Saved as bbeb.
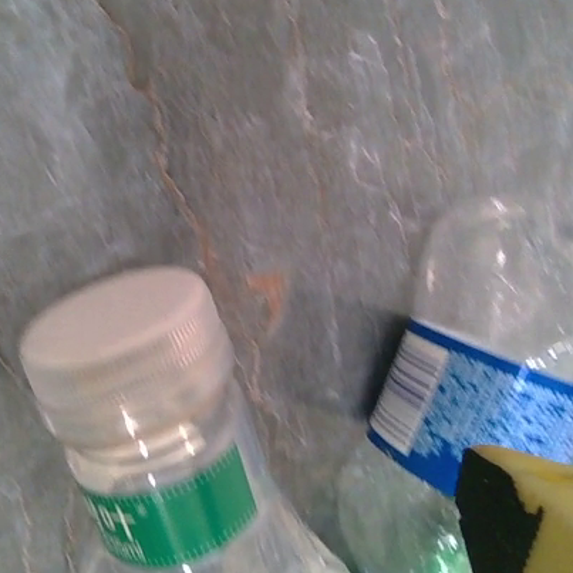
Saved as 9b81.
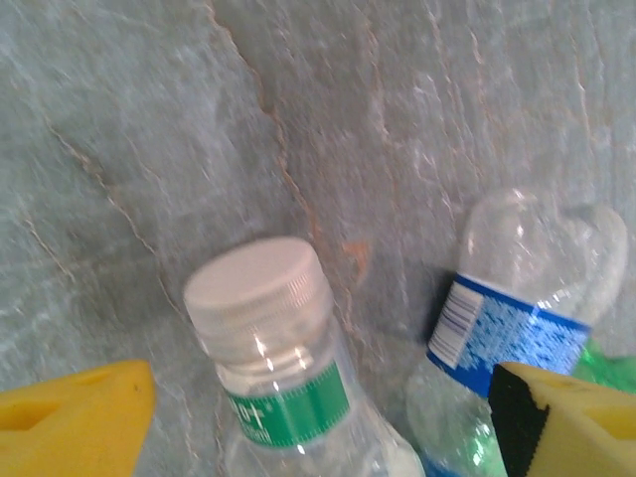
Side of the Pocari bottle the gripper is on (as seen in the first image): left
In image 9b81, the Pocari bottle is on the right.
